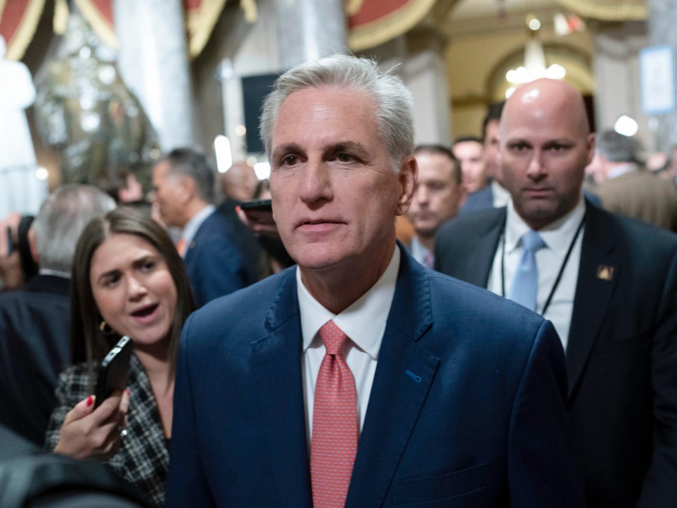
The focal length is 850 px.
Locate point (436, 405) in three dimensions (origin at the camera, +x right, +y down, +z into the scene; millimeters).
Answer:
(178, 274, 1540)

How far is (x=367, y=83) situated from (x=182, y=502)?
888mm

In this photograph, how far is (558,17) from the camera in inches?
715

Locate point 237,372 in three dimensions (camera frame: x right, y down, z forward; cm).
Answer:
(-20, 23, 166)

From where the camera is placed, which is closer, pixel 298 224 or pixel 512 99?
pixel 298 224

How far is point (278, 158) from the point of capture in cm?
161

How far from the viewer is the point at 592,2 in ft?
44.0

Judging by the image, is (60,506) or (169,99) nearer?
(60,506)

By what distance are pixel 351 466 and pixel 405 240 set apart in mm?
3210

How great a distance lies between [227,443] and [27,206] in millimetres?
12232

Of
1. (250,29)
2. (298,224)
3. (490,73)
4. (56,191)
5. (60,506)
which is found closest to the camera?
(60,506)

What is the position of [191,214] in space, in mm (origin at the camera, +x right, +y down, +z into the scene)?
(-910, -242, 5246)

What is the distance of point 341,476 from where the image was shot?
5.06 ft

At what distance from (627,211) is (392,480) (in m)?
3.64

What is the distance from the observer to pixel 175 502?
1671mm

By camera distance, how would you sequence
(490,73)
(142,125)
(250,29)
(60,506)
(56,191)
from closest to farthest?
(60,506), (56,191), (142,125), (250,29), (490,73)

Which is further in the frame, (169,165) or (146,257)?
(169,165)

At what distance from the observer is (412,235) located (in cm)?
470

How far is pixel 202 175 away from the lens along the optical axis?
5269 millimetres

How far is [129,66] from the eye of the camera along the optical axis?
12600mm

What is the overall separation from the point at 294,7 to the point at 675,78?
530 centimetres

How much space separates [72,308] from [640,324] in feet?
5.50

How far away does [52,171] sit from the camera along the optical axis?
50.4 feet
